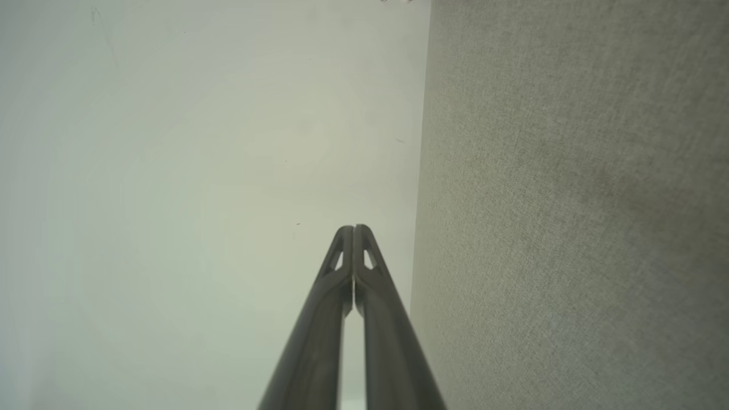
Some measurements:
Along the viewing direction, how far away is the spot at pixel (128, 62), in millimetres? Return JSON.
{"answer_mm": 274}
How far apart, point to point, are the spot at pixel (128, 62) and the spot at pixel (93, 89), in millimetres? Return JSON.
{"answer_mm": 51}
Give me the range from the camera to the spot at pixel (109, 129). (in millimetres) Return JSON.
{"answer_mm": 293}
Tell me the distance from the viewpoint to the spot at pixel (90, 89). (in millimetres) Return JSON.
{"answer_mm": 282}
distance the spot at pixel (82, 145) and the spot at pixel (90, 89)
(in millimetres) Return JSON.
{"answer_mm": 63}
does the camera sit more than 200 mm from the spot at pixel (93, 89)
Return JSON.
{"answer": true}
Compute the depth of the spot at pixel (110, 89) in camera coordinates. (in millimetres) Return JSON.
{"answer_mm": 280}
